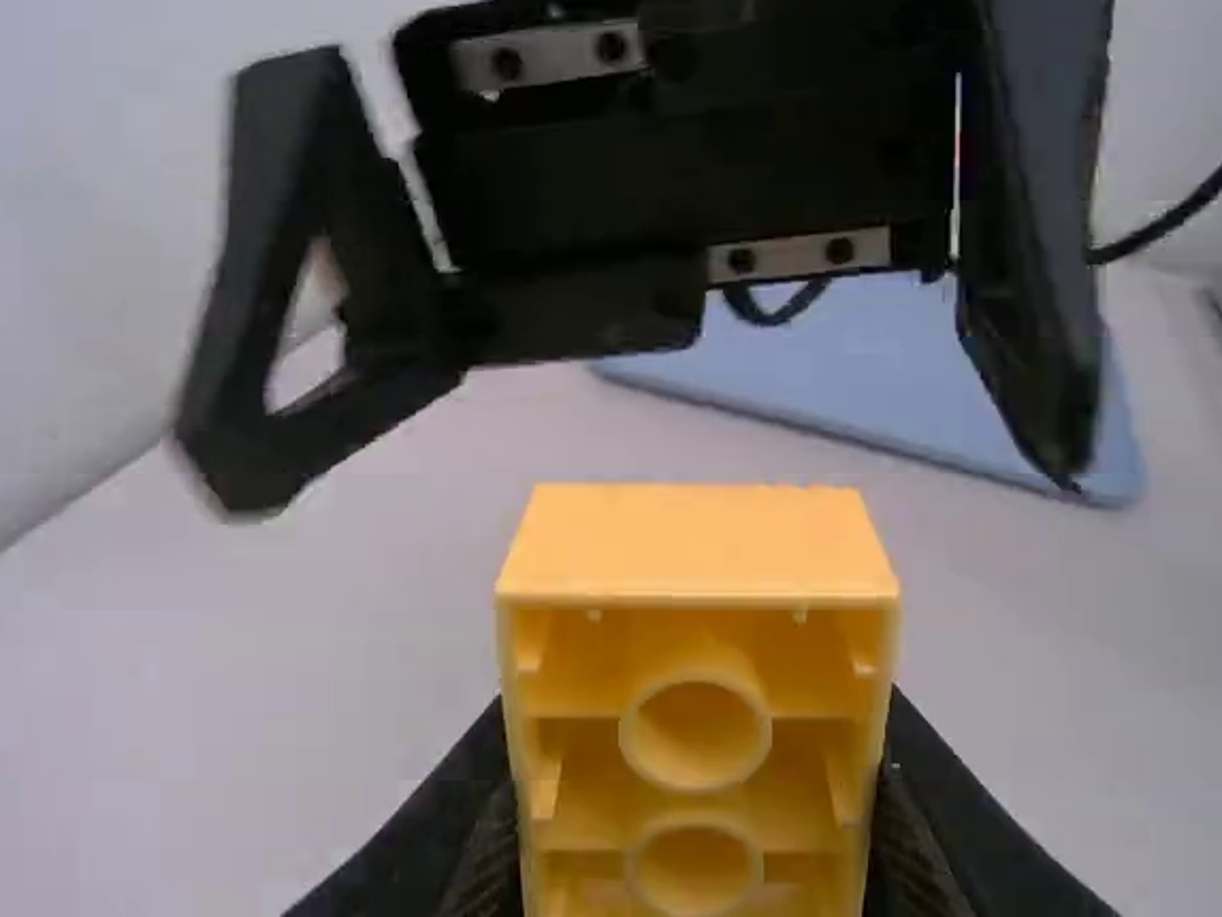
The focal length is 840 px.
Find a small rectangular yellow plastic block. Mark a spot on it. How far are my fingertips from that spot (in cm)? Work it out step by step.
Where the fingertips would meet: at (694, 715), depth ≈ 9.5 cm
Small rectangular yellow plastic block: at (698, 638), depth ≈ 7.2 cm
Ahead = object depth − fingertip depth = 7.2 − 9.5 = -2.3 cm
Right of the fingertips ≈ 0.0 cm
Down from the fingertips ≈ -1.5 cm
Total distance = √(ahead² + right² + down²) = √((-2.3)² + 0.0² + (-1.5)²) = 2.7 cm
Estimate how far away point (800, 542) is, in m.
0.08
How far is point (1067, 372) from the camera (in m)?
0.09
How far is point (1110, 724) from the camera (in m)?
0.39
